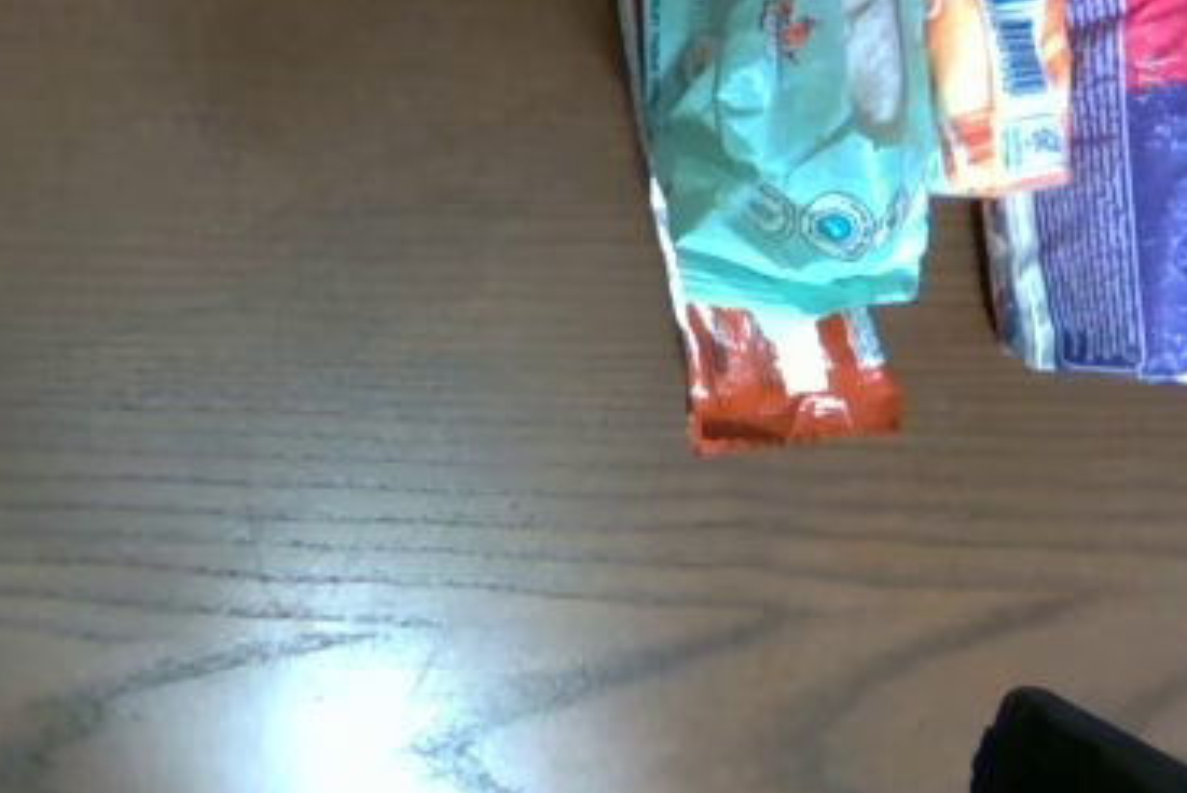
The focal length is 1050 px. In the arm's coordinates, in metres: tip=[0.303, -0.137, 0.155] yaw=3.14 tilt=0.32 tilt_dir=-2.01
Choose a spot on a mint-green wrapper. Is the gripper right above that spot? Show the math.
Mint-green wrapper: pixel (794, 50)
Going straight down, the gripper lands at: (364, 398)
Error right in the image ≈ 0.077 m
Error up in the image ≈ 0.076 m
Image right, in the arm's axes = (cos(yaw), sin(yaw)) = (cos(3.14), sin(3.14)) = (-1.000, 0.002)
Image up, in the arm's axes = (-sin(yaw), cos(yaw)) = (-0.002, -1.000)
Move = error right × image right + error up × image up = 0.077 × (-1.000, 0.002) + 0.076 × (-0.002, -1.000) = (-0.077, -0.076) m
New position = tip + move = (0.303, -0.137) + (-0.077, -0.076) = (0.226, -0.213) m
Length of the move = √((-0.077)² + (-0.076)²) = 0.108 m
Lined up (within 0.02 m)? 0.108 ≥ 0.02, so no
